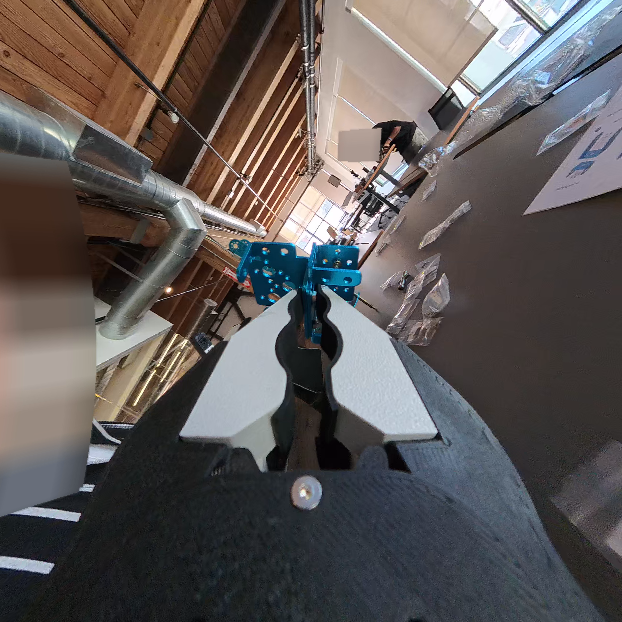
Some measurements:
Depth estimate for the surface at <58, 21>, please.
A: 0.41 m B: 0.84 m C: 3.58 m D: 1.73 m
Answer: D: 1.73 m
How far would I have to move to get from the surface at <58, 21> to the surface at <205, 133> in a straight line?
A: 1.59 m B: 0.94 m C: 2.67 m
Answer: A: 1.59 m
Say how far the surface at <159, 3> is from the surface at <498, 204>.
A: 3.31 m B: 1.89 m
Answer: A: 3.31 m
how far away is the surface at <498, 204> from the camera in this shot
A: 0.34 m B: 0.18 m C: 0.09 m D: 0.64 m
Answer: A: 0.34 m
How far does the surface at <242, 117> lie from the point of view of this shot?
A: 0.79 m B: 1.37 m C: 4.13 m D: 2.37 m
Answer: C: 4.13 m
